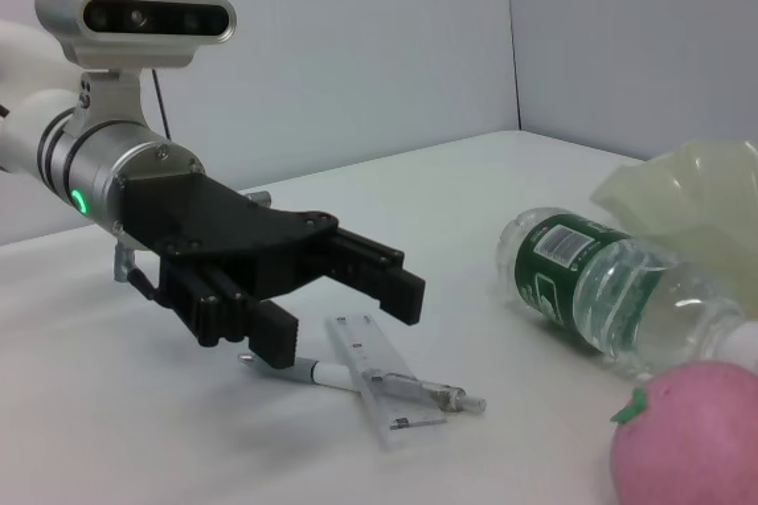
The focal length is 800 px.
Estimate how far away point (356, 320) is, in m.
0.503
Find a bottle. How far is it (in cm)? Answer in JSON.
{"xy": [618, 290], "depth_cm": 38.6}
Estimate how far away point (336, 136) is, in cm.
88.7
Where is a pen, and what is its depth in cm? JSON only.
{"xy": [310, 372], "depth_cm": 43.6}
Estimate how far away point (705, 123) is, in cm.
67.4
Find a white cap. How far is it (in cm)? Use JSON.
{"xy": [738, 347], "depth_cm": 33.5}
